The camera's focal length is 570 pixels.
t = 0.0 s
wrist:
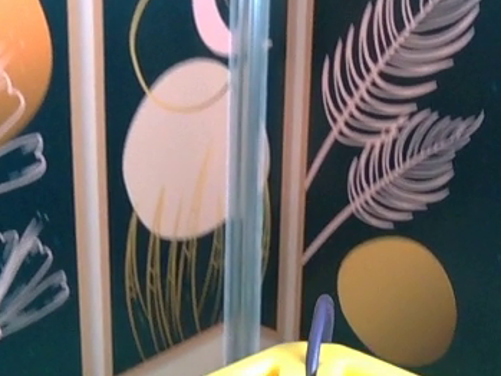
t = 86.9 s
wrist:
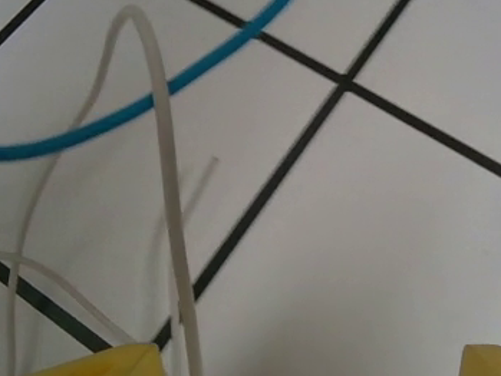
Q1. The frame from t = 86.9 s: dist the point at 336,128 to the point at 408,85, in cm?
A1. 2.6

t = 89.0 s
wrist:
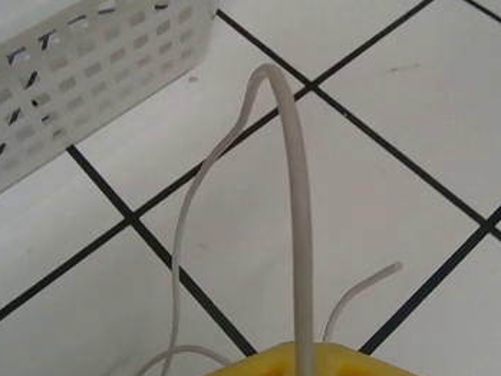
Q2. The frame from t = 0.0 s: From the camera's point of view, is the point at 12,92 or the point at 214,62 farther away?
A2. point at 214,62

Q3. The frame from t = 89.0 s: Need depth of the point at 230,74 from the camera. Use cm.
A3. 26.8

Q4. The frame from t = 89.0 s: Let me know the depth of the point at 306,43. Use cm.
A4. 27.4

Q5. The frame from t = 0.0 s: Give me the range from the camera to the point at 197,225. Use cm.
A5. 83.8

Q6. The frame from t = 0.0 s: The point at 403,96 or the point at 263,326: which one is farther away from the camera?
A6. point at 263,326

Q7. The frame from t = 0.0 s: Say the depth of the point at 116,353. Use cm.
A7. 77.1

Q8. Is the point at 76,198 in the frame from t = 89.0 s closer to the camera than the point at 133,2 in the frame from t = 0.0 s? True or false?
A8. True

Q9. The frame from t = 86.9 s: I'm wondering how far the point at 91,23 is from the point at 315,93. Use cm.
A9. 7.6

